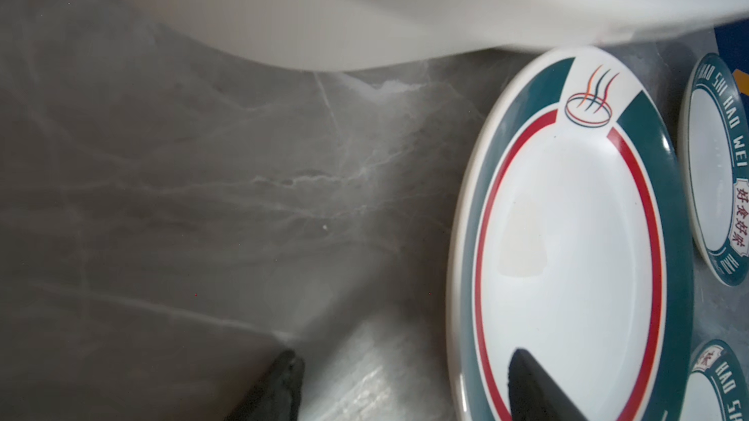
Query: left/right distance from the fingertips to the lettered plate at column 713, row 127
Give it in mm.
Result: It's 293 millimeters to the right.
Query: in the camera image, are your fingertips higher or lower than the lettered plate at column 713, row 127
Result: In the camera image, the fingertips appear lower than the lettered plate at column 713, row 127.
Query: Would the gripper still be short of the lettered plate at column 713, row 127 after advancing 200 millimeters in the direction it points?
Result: yes
